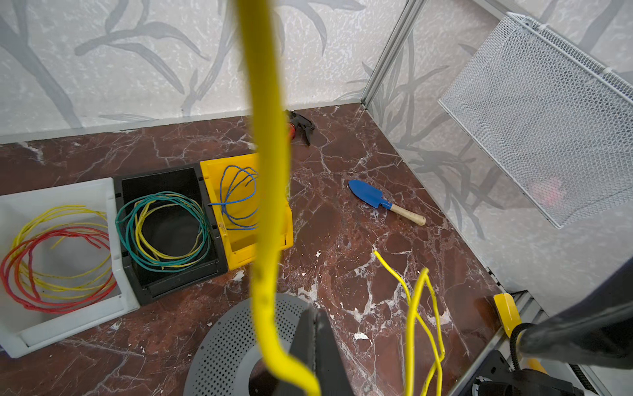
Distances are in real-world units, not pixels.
Question: How far are pixel (117, 287) and pixel (426, 157) from each other?
Answer: ~79.9 cm

Question: Are the camera and pixel (426, 157) more than 54 cm apart?
Answer: Yes

Question: Work out which of pixel (77, 281) and pixel (205, 49) is closer to the camera.
Answer: Pixel (77, 281)

Question: Along the viewing direction, how far away is pixel (225, 282)?
Answer: ~38.5 cm

Question: Guess how far pixel (117, 287) is from the lens.
Answer: ~32.8 cm

Question: What's the 3D distance pixel (225, 282) to pixel (95, 236)?
Answer: ~20.8 cm

Question: what depth is pixel (367, 118) at
Answer: ~75.9 cm

Question: How far away does pixel (95, 236) sit from the point where this was shot?
Answer: ~34.6 cm

